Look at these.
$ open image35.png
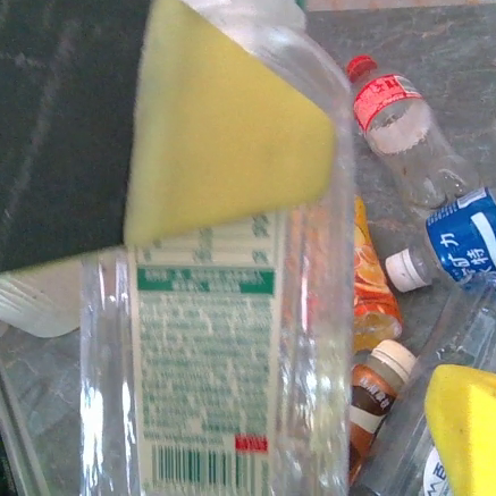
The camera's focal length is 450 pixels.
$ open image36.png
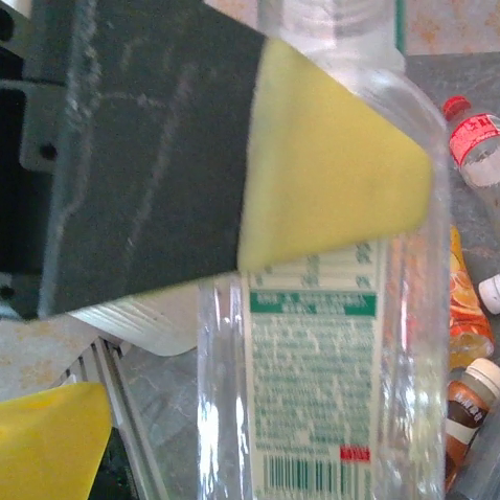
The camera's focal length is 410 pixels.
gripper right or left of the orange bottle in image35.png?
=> Left.
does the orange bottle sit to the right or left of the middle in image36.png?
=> Right.
